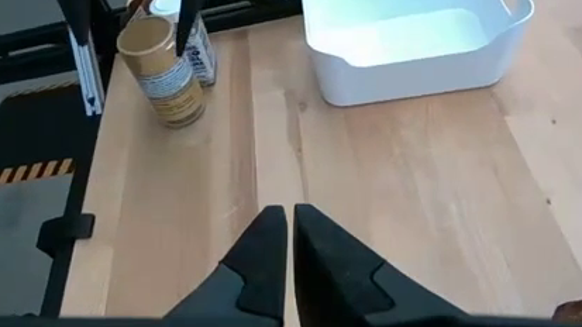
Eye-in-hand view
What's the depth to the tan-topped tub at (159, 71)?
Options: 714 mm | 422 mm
422 mm
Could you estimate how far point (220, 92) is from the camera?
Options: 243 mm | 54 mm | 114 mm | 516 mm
516 mm
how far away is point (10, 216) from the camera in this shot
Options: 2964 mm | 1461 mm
1461 mm
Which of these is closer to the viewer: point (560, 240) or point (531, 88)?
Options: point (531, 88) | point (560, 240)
point (560, 240)
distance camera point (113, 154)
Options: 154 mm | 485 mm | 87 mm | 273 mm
485 mm
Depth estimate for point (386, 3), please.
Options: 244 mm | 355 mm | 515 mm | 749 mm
515 mm
